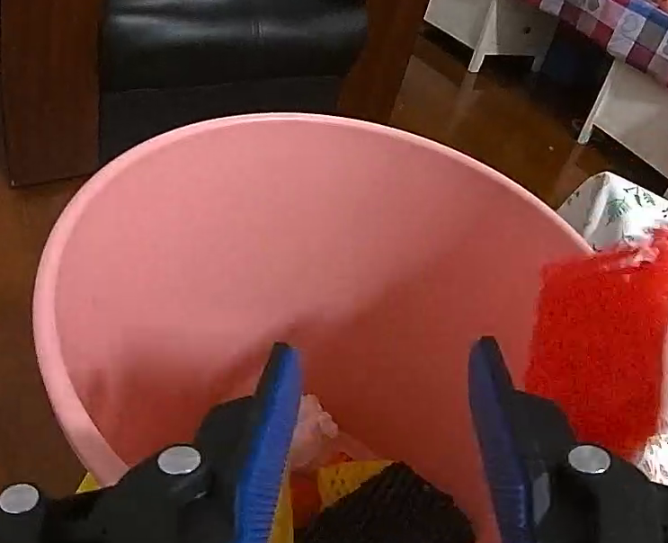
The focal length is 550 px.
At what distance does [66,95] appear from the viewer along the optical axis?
0.838 meters

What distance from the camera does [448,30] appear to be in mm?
1957

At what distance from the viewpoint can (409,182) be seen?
0.904 feet

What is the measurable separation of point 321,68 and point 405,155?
0.875m

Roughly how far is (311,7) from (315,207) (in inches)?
34.73

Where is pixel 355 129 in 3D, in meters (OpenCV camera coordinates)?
(0.010, -0.070, 0.267)

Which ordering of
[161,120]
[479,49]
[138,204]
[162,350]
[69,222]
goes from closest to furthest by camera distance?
[69,222], [138,204], [162,350], [161,120], [479,49]

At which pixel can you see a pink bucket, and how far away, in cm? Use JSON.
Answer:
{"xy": [238, 269], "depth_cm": 28.3}

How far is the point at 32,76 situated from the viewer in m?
0.780

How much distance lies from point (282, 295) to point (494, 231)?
12.2 centimetres

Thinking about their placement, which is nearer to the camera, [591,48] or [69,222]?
[69,222]

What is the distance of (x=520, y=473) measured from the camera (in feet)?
0.258

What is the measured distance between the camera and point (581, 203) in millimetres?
364

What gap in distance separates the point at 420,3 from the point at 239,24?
43.0 centimetres

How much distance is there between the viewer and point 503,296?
0.263m

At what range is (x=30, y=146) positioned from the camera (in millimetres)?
870

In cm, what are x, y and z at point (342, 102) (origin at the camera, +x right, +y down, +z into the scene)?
(1.7, -37.7, 120.5)

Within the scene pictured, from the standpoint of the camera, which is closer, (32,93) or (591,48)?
(32,93)
